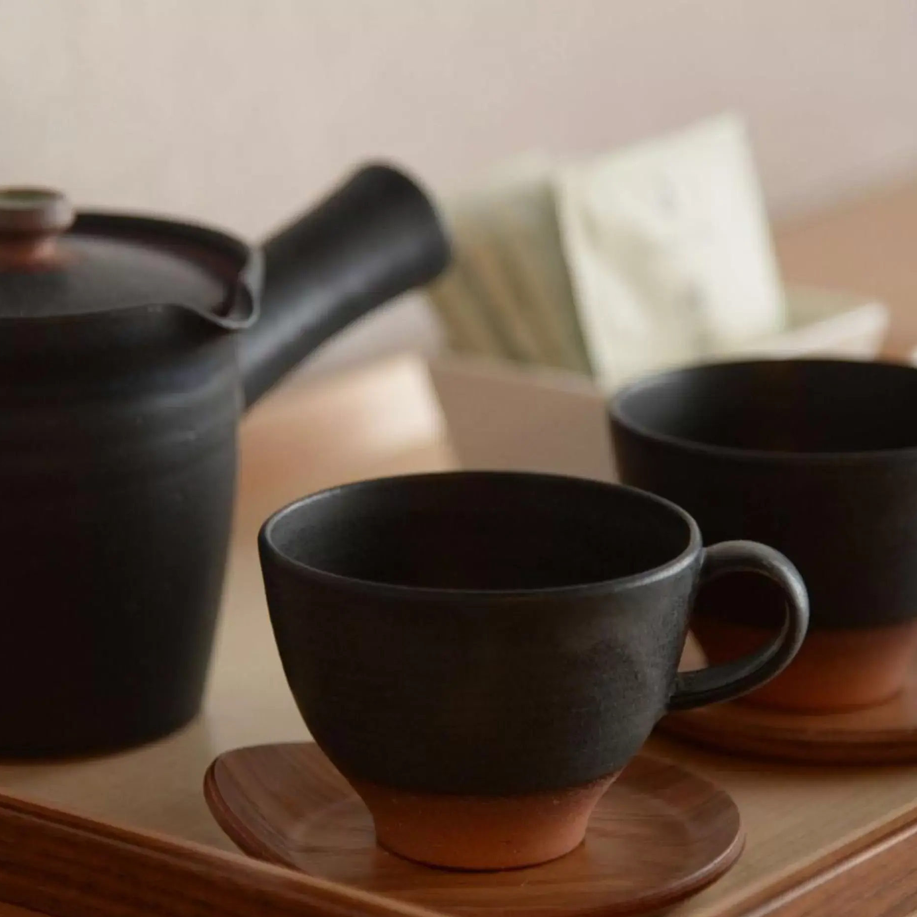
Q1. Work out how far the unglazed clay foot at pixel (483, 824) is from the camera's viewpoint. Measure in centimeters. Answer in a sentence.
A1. The camera is separated from the unglazed clay foot at pixel (483, 824) by 58.7 centimeters.

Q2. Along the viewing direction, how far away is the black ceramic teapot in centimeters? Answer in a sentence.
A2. The distance from the camera to the black ceramic teapot is 65.3 centimeters.

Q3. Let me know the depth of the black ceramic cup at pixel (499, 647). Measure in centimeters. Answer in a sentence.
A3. In camera coordinates, the black ceramic cup at pixel (499, 647) has a depth of 56.1 centimeters.

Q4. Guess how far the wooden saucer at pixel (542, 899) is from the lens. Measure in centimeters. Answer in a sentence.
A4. The wooden saucer at pixel (542, 899) sits 58.4 centimeters from the camera.

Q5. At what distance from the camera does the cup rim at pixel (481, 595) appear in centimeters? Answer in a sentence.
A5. The range from the camera to the cup rim at pixel (481, 595) is 55.7 centimeters.

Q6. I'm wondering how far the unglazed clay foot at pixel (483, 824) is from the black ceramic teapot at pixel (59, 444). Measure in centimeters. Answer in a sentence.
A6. The distance from the black ceramic teapot at pixel (59, 444) to the unglazed clay foot at pixel (483, 824) is 13.8 centimeters.

